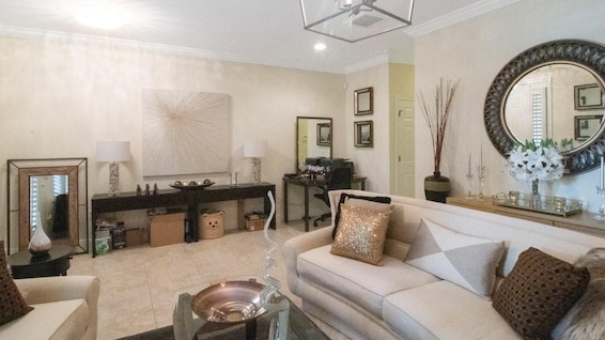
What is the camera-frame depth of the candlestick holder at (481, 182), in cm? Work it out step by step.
Edges: (481, 163), (481, 197)
Real span across the view ~ 33.8 cm
Span in pixels = 197 - 163 = 34 px
Focal length ~ 310 px
Distance = focal length * real span / span in pixels = 310 * 33.8 / 34 = 308.2 cm
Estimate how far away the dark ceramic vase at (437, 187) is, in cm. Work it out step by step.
Edges: (437, 172), (437, 202)
Real span across the view ~ 32.7 cm
Span in pixels = 202 - 172 = 30 px
Distance = focal length * real span / span in pixels = 310 * 32.7 / 30 = 337.9 cm
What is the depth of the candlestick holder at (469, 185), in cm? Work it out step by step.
Edges: (469, 170), (468, 196)
Real span across the view ~ 27.4 cm
Span in pixels = sqrt((469 - 468)**2 + (196 - 170)**2) = 26 px
Distance = focal length * real span / span in pixels = 310 * 27.4 / 26 = 326.7 cm
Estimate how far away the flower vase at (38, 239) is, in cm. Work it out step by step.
Edges: (39, 224), (39, 258)
Real span across the view ~ 25.5 cm
Span in pixels = 258 - 224 = 34 px
Distance = focal length * real span / span in pixels = 310 * 25.5 / 34 = 232.5 cm
